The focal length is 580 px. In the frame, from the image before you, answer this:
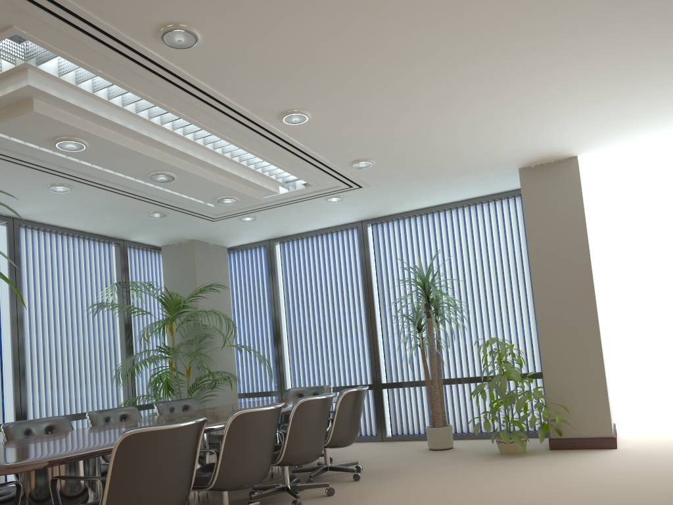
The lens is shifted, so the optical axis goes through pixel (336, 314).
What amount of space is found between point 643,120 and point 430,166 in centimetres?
197

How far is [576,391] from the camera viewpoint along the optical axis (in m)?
6.01

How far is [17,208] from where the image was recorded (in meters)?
6.18

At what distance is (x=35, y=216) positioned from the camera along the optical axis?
652 cm

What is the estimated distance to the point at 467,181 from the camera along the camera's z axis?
6641mm

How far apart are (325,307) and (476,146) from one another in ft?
11.6

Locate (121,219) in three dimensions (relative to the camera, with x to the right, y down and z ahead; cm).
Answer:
(-258, -113, 696)

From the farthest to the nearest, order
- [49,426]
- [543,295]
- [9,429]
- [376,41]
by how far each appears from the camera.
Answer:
[543,295]
[49,426]
[9,429]
[376,41]

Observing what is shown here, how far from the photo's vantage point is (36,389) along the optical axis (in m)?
6.61

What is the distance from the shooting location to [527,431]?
7.12 metres

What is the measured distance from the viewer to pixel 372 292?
313 inches

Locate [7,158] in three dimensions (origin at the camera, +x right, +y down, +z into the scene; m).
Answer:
(-2.73, -1.29, 4.81)

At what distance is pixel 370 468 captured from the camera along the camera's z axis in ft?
19.5

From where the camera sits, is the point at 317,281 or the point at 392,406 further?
the point at 317,281

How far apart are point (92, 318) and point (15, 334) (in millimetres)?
1224

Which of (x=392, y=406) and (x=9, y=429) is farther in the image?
(x=392, y=406)

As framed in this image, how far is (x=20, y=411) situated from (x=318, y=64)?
4940mm

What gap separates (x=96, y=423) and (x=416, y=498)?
304 cm

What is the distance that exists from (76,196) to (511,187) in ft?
16.2

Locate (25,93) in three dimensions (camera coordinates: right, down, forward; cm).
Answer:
(-194, -137, 362)

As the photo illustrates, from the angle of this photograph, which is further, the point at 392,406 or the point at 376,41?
the point at 392,406

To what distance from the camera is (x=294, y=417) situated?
4518 millimetres

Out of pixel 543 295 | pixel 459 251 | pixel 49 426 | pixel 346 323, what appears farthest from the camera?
pixel 346 323
